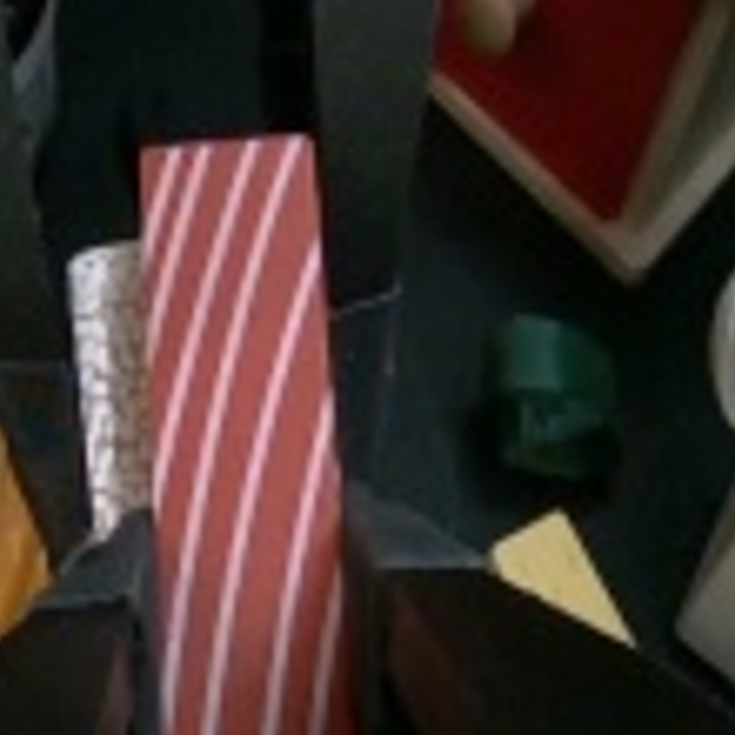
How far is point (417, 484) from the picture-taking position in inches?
13.93

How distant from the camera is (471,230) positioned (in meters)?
0.408

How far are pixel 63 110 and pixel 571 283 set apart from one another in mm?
201

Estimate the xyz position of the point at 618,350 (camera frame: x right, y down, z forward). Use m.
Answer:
(0.087, -0.004, 0.389)

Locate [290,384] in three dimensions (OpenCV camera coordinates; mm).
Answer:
(-10, 2, 137)

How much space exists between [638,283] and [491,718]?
1.071ft

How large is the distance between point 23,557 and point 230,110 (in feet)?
0.591

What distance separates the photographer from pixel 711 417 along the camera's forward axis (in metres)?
0.380

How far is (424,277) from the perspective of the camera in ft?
1.296

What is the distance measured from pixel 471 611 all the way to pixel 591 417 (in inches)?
9.94

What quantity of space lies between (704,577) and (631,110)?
0.120m

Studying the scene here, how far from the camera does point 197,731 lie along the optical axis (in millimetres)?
128

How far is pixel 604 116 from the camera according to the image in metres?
0.377

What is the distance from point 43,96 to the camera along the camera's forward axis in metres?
0.370

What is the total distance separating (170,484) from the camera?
0.133 metres

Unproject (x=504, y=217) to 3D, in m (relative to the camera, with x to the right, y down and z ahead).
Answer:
(0.050, -0.042, 0.412)

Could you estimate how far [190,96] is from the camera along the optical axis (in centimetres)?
41.9

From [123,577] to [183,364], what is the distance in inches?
1.07
